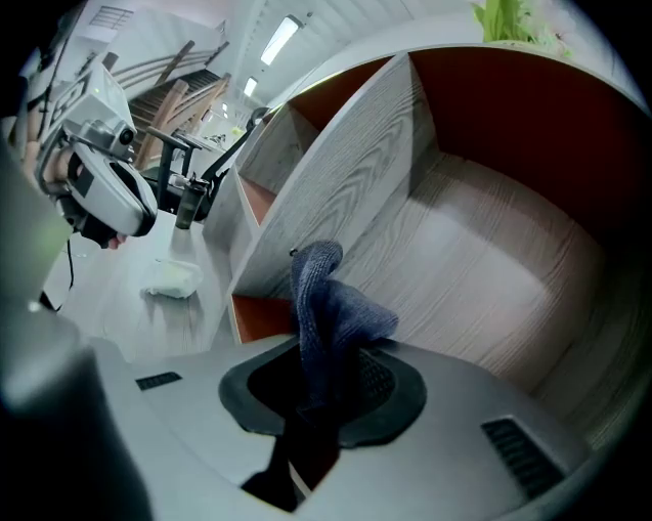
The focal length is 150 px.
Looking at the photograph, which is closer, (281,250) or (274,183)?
(281,250)

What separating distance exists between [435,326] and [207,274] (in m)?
0.590

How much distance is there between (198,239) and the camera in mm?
533

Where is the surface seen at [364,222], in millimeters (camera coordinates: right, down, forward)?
(43, -42, 164)

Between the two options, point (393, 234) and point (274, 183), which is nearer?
point (393, 234)

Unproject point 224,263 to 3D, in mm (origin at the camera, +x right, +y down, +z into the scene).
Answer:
(-397, 14, 545)

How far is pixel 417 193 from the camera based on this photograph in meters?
0.170

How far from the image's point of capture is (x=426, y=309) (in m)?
0.138

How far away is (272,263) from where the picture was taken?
130 millimetres

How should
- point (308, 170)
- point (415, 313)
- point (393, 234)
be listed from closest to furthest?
point (308, 170)
point (415, 313)
point (393, 234)

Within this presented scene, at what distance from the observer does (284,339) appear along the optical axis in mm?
92

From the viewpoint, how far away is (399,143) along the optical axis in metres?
0.119

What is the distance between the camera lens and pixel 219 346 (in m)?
0.156

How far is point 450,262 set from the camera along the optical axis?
0.433 feet

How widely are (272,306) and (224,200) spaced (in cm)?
63.4

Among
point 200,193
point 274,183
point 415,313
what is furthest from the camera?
point 200,193

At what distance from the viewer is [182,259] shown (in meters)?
0.405

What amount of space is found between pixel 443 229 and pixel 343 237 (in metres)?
0.112

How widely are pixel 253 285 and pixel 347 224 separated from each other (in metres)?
0.106

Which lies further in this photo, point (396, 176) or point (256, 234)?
point (396, 176)

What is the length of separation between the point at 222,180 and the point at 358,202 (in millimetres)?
1119

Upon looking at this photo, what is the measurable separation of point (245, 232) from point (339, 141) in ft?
1.720

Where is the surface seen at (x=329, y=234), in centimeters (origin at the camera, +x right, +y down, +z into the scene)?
(0.3, -2.4, 14.6)
